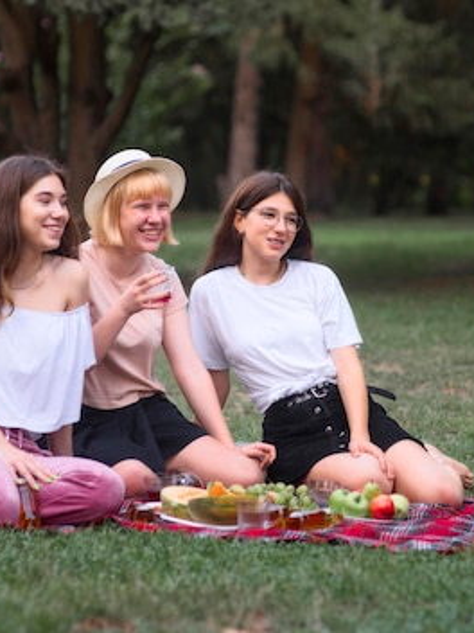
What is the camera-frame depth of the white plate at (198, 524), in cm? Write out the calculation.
Opposite edges: (152, 508), (236, 530)
True span across the view ≈ 32.2 cm
Span in the image = √((236 − 152)² + (530 − 508)²) = 87 px
Focal length ≈ 1710 px
Depth = focal length × true span ÷ span in the image = 1710 × 32.2 ÷ 87 = 632.9 cm
